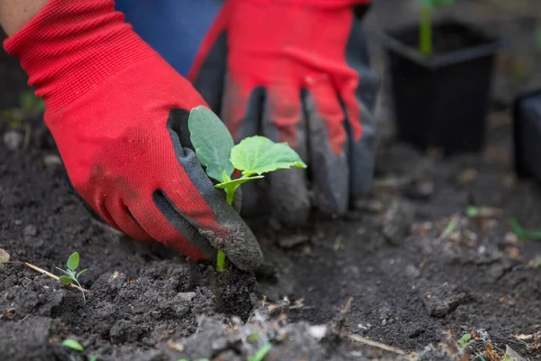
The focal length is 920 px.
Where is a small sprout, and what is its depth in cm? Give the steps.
Pixel: (234, 156)
Opposite edges: (187, 124), (305, 167)
Span in pixels = sqrt((305 - 187)^2 + (167 - 124)^2) = 126 px
Physical span: about 7.1 cm
Distance = focal length * physical span / span in pixels = 920 * 7.1 / 126 = 51.8 cm
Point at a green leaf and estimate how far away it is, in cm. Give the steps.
Pixel: (263, 156)
Opposite edges: (231, 154), (306, 164)
Span in pixels = sqrt((306 - 231)^2 + (164 - 154)^2) = 76 px
Physical span: about 4.2 cm
Distance = focal length * physical span / span in pixels = 920 * 4.2 / 76 = 50.8 cm
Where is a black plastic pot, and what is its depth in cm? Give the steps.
Pixel: (441, 85)
Opposite edges: (437, 23), (446, 153)
Span in pixels = sqrt((446 - 437)^2 + (153 - 23)^2) = 130 px
Physical span: about 11.0 cm
Distance = focal length * physical span / span in pixels = 920 * 11.0 / 130 = 77.8 cm
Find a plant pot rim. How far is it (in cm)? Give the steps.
Pixel: (443, 59)
Opposite edges: (379, 41), (501, 47)
Span in pixels = sqrt((501 - 379)^2 + (47 - 41)^2) = 122 px
Physical span: about 10.0 cm
Distance = focal length * physical span / span in pixels = 920 * 10.0 / 122 = 75.4 cm
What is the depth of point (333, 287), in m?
0.582
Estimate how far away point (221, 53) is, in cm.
65.9
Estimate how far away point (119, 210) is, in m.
0.542
